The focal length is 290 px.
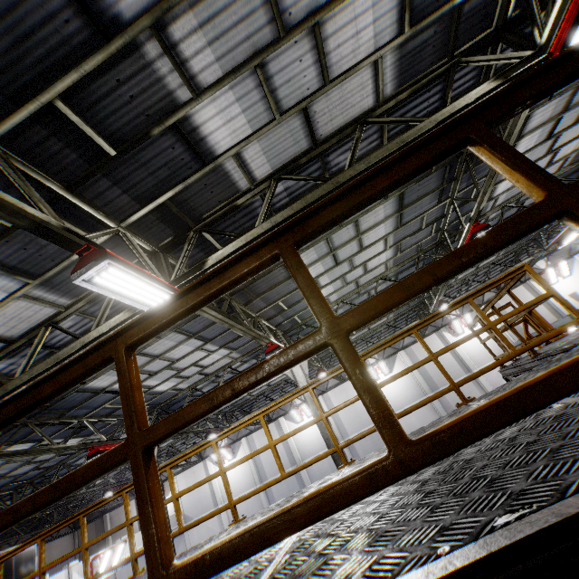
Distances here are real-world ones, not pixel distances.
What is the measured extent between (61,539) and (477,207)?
41813 mm

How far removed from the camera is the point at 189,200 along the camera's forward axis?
5.38m

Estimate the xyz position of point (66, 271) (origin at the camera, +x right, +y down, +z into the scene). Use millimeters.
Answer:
(-4216, -333, 5473)

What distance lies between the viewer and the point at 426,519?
3.92ft

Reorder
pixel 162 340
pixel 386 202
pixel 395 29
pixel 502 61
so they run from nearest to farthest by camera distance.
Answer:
pixel 395 29
pixel 502 61
pixel 386 202
pixel 162 340

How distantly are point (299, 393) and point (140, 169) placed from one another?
14.7 ft

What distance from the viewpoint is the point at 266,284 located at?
8.94 metres

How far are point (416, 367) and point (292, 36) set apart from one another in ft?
16.7

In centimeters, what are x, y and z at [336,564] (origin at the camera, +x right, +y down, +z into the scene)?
(20, 117, 123)

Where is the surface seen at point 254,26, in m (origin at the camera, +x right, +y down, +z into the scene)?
(-0.45, -3.38, 3.73)

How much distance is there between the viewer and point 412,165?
1327 mm

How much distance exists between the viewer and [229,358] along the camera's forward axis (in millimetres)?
12352

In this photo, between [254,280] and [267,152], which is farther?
[254,280]

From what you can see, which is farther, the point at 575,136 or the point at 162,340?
the point at 575,136

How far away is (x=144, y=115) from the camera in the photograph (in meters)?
3.99

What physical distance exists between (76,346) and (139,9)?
547 centimetres

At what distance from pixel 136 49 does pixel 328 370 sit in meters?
18.0

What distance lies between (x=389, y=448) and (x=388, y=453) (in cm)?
2

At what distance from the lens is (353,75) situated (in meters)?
4.80

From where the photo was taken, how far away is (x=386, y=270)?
12.1m

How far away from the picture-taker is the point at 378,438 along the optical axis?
76.1 ft

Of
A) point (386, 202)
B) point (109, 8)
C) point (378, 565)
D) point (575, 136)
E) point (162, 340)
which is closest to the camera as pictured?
point (378, 565)

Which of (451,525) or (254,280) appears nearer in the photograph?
(451,525)
